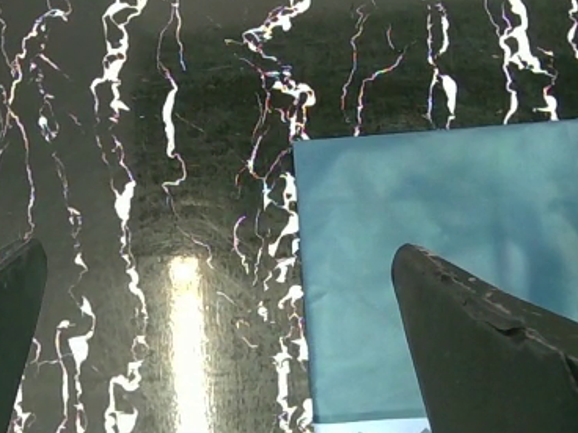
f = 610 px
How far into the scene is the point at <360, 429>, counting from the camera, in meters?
It's 0.436 m away.
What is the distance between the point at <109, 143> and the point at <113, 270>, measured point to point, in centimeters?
I get 9.1 cm.
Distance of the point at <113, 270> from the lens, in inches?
Approximately 17.0 in.
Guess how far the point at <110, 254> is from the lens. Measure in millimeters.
The depth is 431 mm.
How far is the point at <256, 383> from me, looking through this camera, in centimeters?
43.5 cm, roughly.
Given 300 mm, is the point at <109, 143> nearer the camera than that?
Nope.
